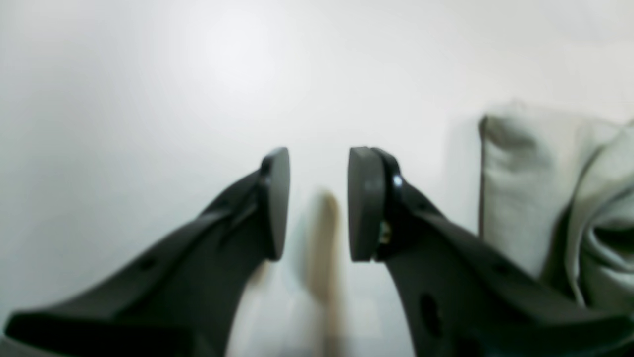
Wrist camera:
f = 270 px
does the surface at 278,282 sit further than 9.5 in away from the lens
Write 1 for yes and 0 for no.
0
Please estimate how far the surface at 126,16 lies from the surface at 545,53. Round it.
Approximately 11 in.
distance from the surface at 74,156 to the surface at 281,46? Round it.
About 4 in apart.
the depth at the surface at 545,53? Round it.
Somewhere near 8 in.
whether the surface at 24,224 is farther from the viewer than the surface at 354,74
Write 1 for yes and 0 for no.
0
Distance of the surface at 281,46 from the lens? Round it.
About 5 in from the camera.
